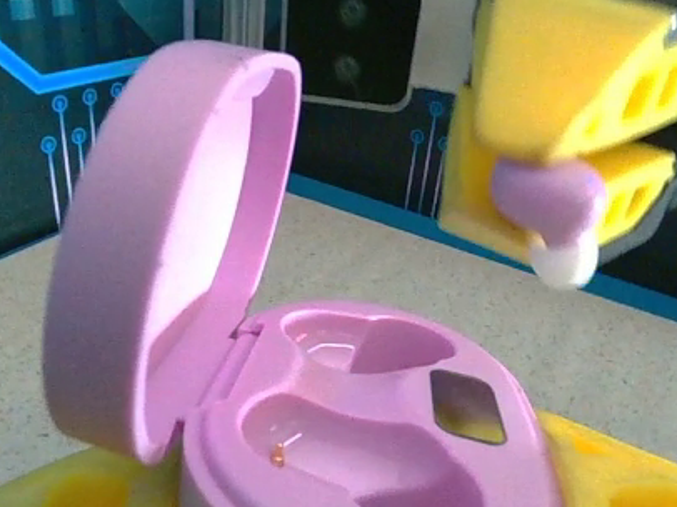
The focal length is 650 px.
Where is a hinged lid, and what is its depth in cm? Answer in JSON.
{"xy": [155, 276], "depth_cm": 5.0}
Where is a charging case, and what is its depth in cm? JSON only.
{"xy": [371, 474], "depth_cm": 6.5}
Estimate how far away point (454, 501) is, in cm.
6.1
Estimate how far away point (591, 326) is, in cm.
60.8
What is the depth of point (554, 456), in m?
0.07
